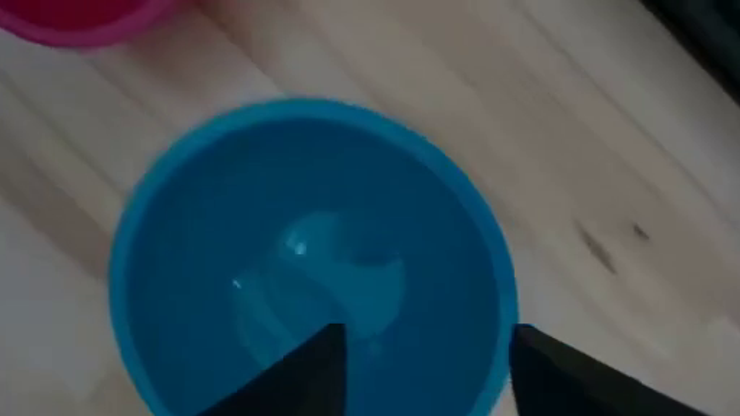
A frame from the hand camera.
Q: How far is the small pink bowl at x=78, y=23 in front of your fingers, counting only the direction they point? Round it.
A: 11 cm
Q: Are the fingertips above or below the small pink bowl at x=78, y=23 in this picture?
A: Below
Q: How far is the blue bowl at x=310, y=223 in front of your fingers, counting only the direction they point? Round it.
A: 13 cm
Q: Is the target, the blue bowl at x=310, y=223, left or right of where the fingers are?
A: Left
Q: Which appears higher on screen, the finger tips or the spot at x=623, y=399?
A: The finger tips
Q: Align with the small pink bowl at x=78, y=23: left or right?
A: Left
